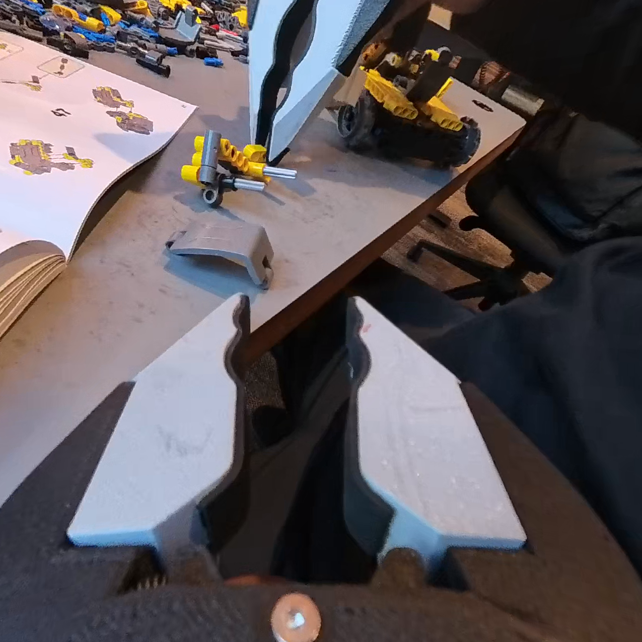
point (x=553, y=140) depth estimate ... 101.0 centimetres
Euclidean point (x=107, y=163)–point (x=547, y=44) ... 29.5 centimetres
deeper of point (x=422, y=230) and point (x=407, y=439) ... point (x=422, y=230)
